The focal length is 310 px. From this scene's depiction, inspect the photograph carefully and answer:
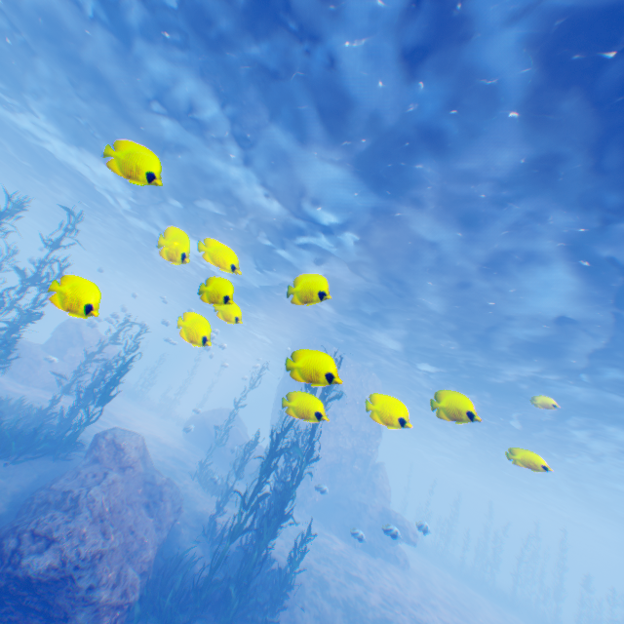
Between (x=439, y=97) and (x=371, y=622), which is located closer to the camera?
(x=439, y=97)

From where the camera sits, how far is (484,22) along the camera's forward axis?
6184 mm

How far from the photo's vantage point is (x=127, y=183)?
19359 millimetres

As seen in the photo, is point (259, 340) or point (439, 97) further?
point (259, 340)

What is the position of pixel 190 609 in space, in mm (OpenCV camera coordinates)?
(-3471, 8518, 8922)

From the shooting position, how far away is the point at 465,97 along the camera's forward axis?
24.3ft

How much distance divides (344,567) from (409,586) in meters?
5.95

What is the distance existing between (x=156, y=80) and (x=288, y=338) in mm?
25144

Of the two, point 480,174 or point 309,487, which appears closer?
point 480,174

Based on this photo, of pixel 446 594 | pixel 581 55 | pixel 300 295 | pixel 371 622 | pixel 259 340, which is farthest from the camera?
pixel 259 340

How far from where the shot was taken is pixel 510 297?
41.1 feet

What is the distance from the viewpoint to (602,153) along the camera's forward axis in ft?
23.4

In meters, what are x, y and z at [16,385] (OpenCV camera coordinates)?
(-15.95, 3.97, 16.81)

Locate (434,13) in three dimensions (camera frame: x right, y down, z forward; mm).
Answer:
(2506, -6121, 6391)

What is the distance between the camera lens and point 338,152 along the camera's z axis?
1034cm

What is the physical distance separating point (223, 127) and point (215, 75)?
6.12ft

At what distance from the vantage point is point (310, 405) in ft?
15.1

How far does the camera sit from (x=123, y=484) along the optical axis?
32.0 feet

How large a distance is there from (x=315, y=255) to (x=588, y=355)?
1303 cm

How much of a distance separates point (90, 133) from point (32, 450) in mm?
15311

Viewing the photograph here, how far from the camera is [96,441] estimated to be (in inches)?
429

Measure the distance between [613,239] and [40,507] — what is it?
16615 millimetres

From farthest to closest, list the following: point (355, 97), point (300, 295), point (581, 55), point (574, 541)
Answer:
point (574, 541) > point (355, 97) > point (581, 55) > point (300, 295)
